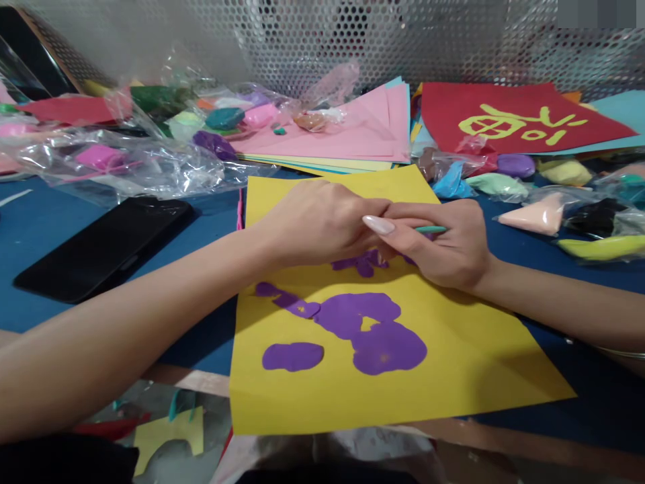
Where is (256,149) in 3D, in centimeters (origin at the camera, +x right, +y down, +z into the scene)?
(-10.0, -18.4, 32.8)

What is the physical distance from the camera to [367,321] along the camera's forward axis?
15.8cm

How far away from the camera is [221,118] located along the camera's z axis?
339 millimetres

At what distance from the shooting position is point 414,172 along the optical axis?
10.32 inches

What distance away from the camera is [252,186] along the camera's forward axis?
0.254 metres

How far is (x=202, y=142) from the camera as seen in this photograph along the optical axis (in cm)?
26.7

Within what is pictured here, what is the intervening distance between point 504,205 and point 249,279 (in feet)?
0.958

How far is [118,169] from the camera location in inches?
10.17

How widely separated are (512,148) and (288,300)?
0.378 meters

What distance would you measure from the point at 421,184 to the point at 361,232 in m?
0.167

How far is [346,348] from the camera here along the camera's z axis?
0.483 ft

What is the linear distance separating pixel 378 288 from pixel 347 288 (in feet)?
0.084

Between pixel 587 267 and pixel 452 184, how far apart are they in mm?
157

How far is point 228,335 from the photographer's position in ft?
0.516

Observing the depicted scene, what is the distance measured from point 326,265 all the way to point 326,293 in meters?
0.034

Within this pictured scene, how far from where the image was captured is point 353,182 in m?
0.260

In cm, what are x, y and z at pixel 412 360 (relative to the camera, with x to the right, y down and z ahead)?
(6.0, 10.6, 14.0)

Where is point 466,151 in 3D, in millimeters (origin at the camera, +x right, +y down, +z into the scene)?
(180, -148, 264)
